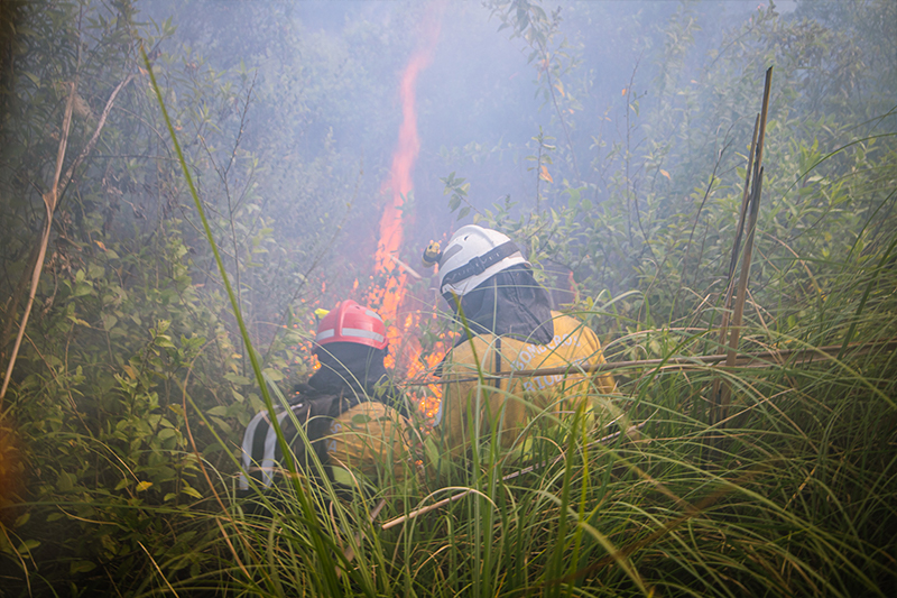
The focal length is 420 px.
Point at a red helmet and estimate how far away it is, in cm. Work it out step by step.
Location: (352, 325)
Opposite edges: (318, 324), (385, 329)
Size in pixels = sqrt((385 - 318)^2 + (329 - 324)^2) = 67 px
Actual size: about 25.7 cm
Distance = focal length * actual size / size in pixels = 420 * 25.7 / 67 = 161.1 cm
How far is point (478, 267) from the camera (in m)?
1.547
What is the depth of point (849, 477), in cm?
55.0
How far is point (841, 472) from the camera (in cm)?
56.6
